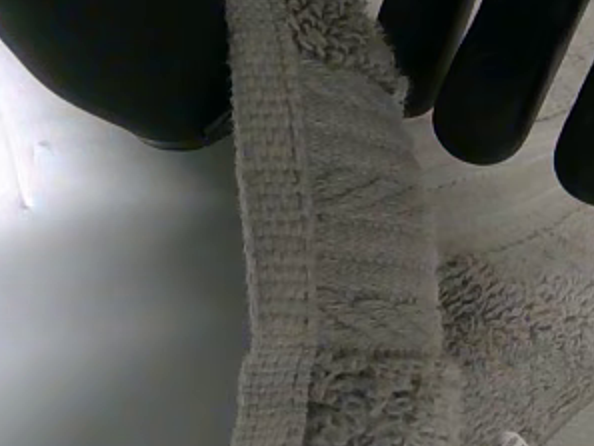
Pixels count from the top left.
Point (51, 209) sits 17.8 cm from the camera.
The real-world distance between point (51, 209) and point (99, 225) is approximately 1.1 cm.
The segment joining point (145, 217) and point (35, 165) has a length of 2.7 cm.
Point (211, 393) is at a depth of 16.7 cm.
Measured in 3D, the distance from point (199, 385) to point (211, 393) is 0.3 cm.
